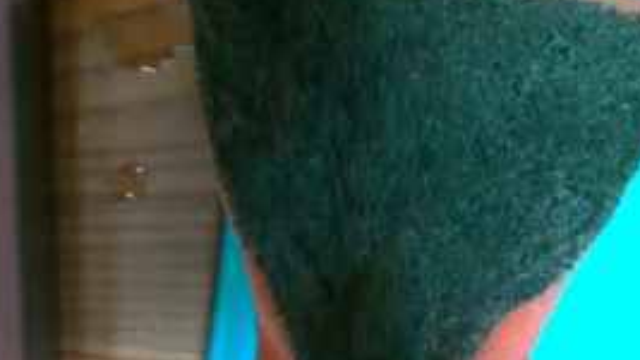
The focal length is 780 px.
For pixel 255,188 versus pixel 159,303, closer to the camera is pixel 255,188.
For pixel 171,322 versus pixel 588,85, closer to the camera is pixel 588,85.
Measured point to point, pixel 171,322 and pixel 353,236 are 0.169 metres apart.
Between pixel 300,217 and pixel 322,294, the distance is 0.009 metres.
